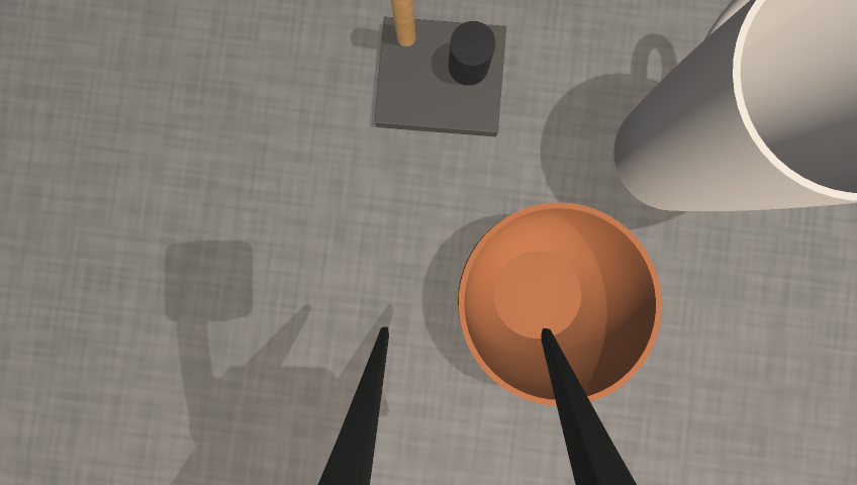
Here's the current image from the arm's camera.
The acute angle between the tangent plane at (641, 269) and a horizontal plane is 87 degrees.
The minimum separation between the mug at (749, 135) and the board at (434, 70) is 3.1 inches.
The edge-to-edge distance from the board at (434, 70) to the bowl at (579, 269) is 2.4 inches.
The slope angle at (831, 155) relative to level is 86 degrees.
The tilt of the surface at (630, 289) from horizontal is 71 degrees.
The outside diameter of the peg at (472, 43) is 1.1 inches.
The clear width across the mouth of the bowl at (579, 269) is 4.1 inches.
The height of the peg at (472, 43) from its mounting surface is 1.1 inches.
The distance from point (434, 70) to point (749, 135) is 7.1 inches.
